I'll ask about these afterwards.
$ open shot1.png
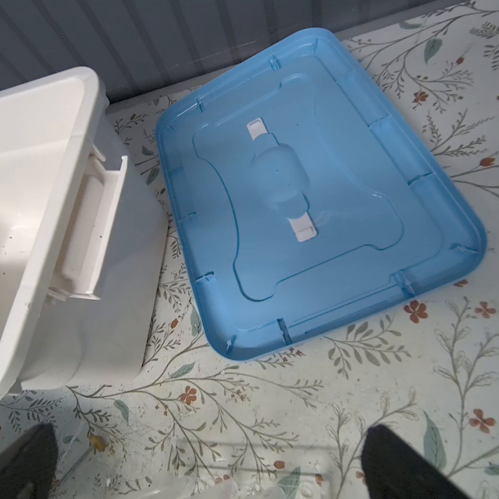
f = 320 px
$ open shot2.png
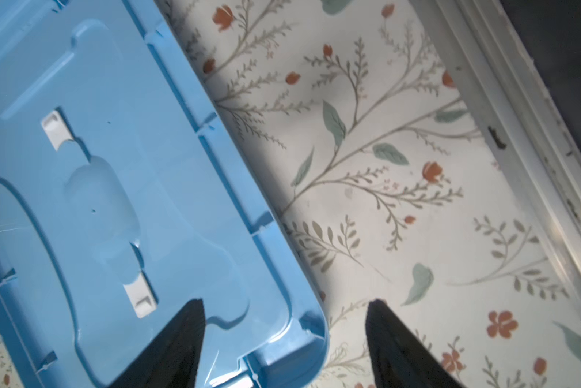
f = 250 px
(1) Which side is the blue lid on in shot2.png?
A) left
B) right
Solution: A
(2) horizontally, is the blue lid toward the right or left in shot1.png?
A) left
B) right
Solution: B
